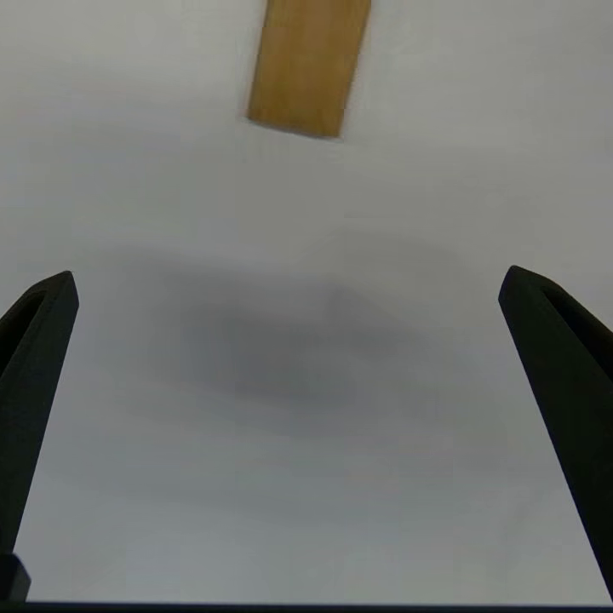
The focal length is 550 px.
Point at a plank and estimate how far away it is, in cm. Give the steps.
Pixel: (310, 67)
Endpoints: (258, 52), (356, 71)
Size in pixels = √((356 − 258)² + (71 − 52)²) = 100 px
Actual size ≈ 3.5 cm
Distance from the camera = focal length × actual size / size in pixels = 550 × 3.5 / 100 = 19.2 cm
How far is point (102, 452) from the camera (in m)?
0.260
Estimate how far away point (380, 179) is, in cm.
22.0
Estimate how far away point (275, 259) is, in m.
0.230
